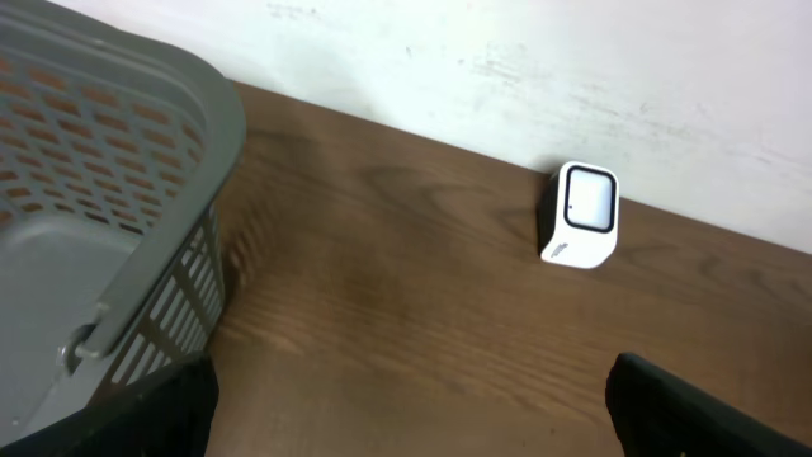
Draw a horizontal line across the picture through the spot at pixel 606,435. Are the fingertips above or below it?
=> The fingertips appear above the spot at pixel 606,435 in the picture.
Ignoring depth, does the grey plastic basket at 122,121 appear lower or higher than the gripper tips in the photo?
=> In the photo, the grey plastic basket at 122,121 appears higher than the gripper tips.
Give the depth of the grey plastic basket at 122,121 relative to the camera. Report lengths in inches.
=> I'd say 12 inches.
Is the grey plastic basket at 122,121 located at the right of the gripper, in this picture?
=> no
